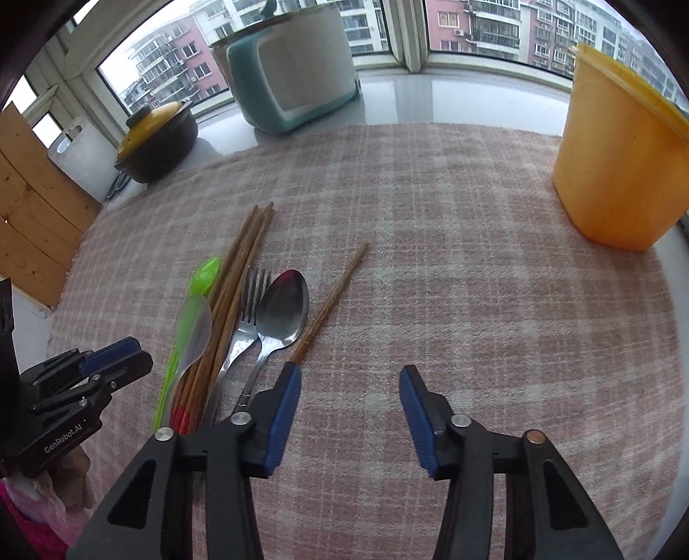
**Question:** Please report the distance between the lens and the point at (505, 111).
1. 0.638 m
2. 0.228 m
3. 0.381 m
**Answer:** 2

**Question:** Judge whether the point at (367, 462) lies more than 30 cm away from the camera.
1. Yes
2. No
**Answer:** 2

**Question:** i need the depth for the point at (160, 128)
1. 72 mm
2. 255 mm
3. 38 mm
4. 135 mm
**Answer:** 2

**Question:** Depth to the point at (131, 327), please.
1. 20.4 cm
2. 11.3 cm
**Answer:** 1

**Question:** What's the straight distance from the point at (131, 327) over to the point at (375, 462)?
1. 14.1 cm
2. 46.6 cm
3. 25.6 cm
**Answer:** 3

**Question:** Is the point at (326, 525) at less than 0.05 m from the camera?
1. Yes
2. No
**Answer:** 2

